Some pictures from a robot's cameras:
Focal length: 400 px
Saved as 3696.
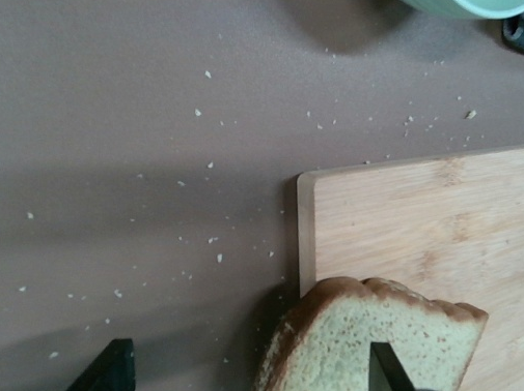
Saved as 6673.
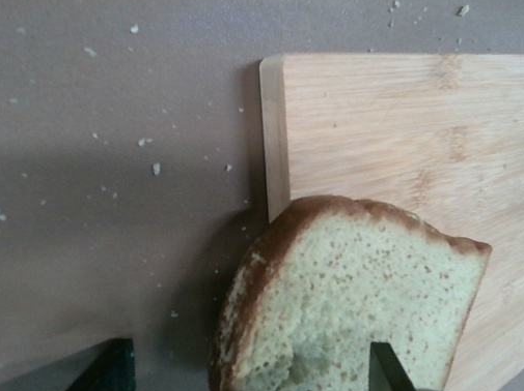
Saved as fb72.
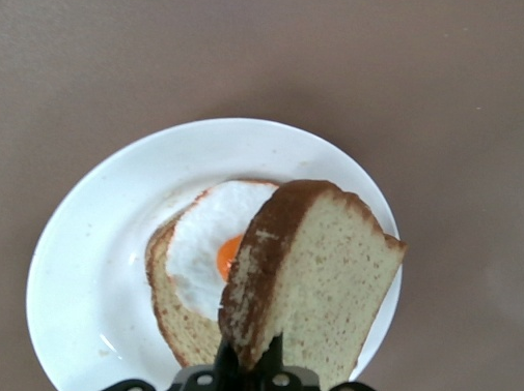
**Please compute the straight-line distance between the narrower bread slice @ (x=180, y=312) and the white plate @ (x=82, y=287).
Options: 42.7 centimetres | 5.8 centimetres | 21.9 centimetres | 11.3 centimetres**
5.8 centimetres

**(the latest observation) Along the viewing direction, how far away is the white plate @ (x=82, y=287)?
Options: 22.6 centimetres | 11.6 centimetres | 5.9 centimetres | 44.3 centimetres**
22.6 centimetres

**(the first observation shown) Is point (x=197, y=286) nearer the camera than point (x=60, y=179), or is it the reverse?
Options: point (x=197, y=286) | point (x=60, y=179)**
point (x=60, y=179)

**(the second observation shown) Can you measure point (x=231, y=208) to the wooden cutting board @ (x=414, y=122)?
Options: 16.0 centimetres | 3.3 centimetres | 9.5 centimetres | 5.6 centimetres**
9.5 centimetres

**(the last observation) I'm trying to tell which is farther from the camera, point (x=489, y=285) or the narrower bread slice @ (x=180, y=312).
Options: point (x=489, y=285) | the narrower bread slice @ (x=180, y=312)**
point (x=489, y=285)

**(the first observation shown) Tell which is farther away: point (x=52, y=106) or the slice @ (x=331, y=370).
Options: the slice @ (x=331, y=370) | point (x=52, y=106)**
the slice @ (x=331, y=370)

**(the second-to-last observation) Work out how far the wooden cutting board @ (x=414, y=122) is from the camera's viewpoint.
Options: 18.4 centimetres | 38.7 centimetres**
18.4 centimetres

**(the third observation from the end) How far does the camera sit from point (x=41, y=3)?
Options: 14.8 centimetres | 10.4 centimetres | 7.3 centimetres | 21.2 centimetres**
14.8 centimetres

